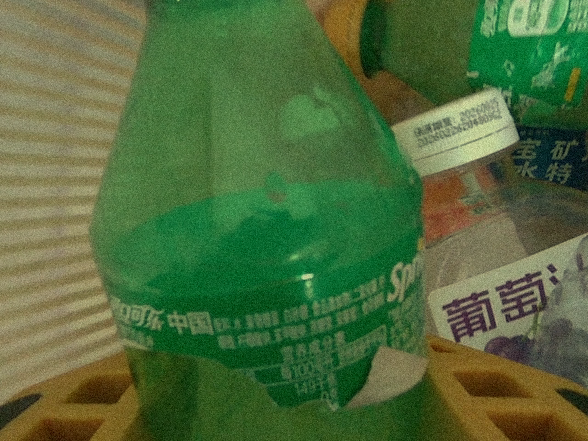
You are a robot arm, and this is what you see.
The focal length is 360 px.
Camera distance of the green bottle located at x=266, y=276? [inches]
It's 1.9 inches away.
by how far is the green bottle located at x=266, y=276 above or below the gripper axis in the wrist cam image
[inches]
Should be 1.7 inches up.
